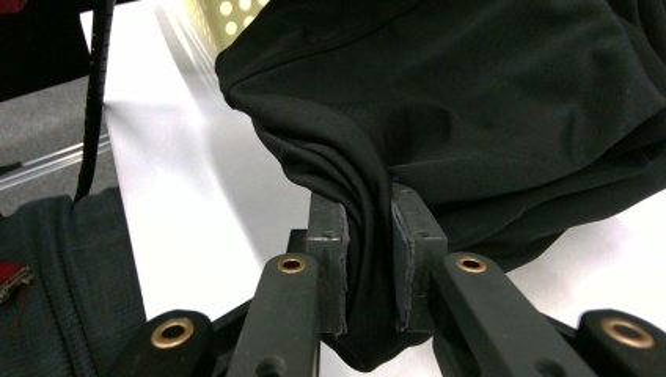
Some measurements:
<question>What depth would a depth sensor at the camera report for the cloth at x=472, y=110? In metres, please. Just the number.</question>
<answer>0.148</answer>
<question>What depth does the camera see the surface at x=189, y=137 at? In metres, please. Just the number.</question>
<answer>0.247</answer>
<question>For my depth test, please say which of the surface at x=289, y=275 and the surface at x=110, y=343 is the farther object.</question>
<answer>surface at x=110, y=343</answer>
